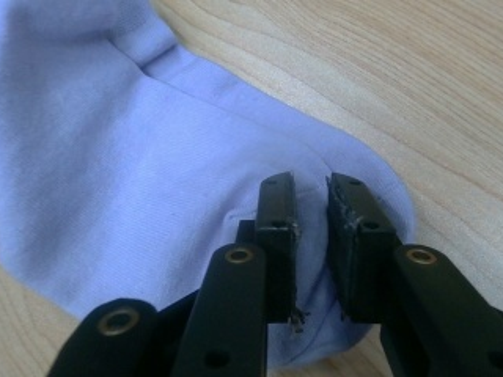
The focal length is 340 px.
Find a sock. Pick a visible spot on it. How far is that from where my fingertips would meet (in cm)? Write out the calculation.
Where the fingertips would meet: at (303, 208), depth ~ 11.2 cm
Sock: at (123, 145), depth ~ 10.5 cm
Ahead = object depth - fingertip depth = 10.5 - 11.2 = -0.7 cm
Right of the fingertips ~ -5.6 cm
Down from the fingertips ~ -2.0 cm
Total distance = sqrt(ahead**2 + right**2 + down**2) = sqrt((-0.7)**2 + (-5.6)**2 + (-2.0)**2) = 6.0 cm
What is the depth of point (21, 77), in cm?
9.3
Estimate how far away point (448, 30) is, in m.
0.136
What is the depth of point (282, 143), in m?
0.101
